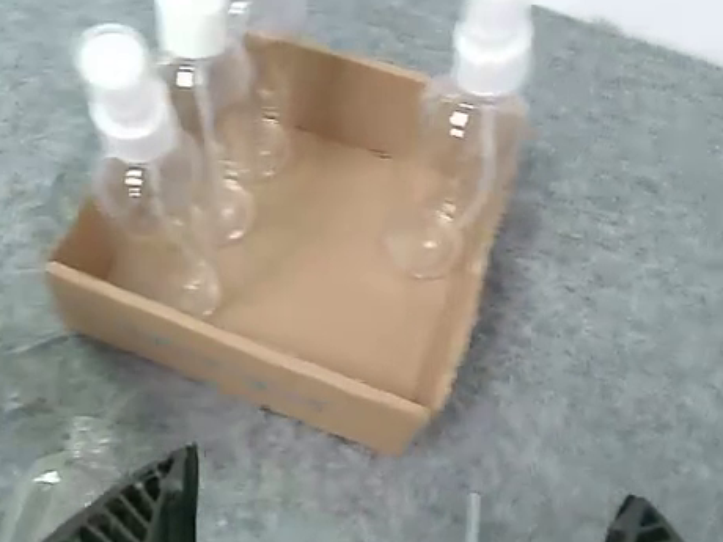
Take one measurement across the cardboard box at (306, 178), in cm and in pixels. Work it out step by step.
Real span ≈ 16.4 cm
Edge pixels: (224, 390), (354, 58)
Span in the image = √((354 - 224)² + (390 - 58)²) = 357 px
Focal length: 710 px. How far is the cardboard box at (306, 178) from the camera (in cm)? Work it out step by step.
Depth = focal length × real span / span in the image = 710 × 16.4 / 357 = 32.6 cm
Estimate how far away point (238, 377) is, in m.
0.29
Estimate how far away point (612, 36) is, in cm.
40.6
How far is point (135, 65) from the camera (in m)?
0.20
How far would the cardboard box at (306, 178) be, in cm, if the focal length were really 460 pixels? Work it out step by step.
Depth = focal length × real span / span in the image = 460 × 16.4 / 357 = 21.1 cm
